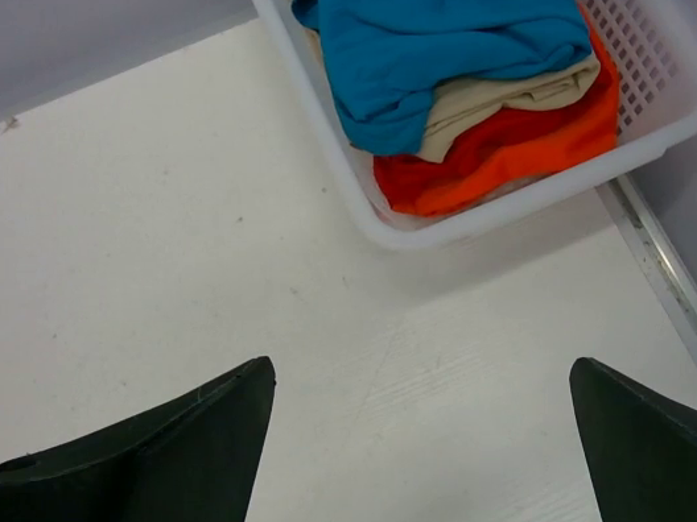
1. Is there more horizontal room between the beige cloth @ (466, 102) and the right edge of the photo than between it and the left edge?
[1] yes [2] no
2
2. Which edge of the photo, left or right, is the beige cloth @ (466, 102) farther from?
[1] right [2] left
2
